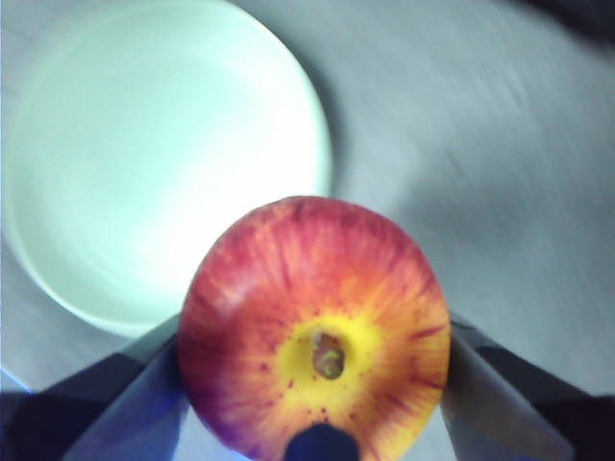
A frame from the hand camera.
[INFO] sensor-to-point x=87, y=286 distance: 0.276 metres.
[INFO] point x=222, y=375 depth estimate: 0.101 metres.
[INFO] less depth (point x=374, y=53 vs point x=512, y=379): Point x=512, y=379.
[INFO] camera range to point x=509, y=381: 0.099 metres.
[INFO] point x=519, y=242 camera distance: 0.253 metres.
[INFO] point x=551, y=302 range from camera: 0.246 metres.
